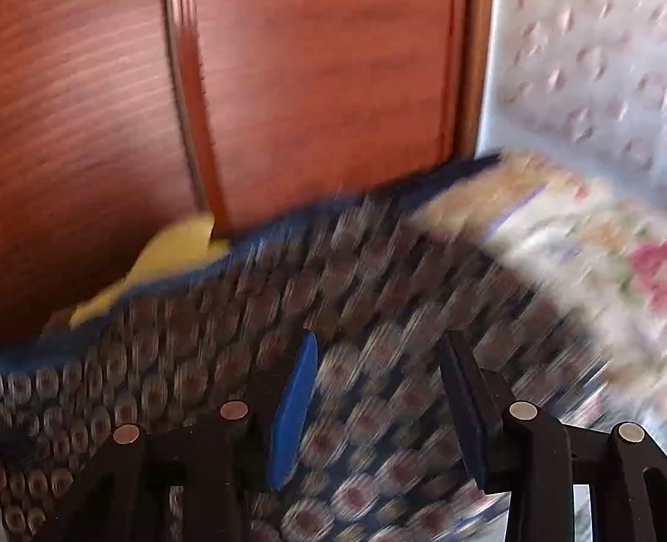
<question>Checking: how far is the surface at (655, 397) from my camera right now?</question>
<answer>The surface at (655, 397) sits about 37.3 centimetres away.</answer>
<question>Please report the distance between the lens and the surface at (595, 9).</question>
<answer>Maybe 100.8 centimetres.</answer>
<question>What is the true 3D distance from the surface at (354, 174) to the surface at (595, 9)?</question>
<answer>Estimated: 132.6 centimetres.</answer>
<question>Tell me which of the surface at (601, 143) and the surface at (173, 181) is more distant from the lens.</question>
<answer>Farther: the surface at (601, 143)</answer>
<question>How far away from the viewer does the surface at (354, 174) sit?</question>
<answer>90.5 centimetres from the camera.</answer>
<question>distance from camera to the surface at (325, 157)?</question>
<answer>82.9 centimetres, roughly.</answer>
